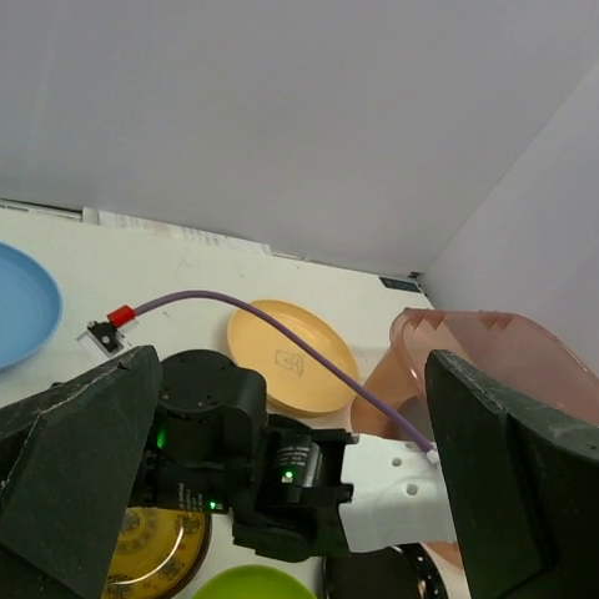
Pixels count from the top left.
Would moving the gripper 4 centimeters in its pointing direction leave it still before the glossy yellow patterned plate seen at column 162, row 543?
no
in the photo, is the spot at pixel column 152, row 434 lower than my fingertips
yes
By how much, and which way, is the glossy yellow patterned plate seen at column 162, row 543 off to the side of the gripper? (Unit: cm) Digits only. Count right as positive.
-12.2
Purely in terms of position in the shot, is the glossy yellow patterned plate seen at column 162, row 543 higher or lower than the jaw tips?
lower
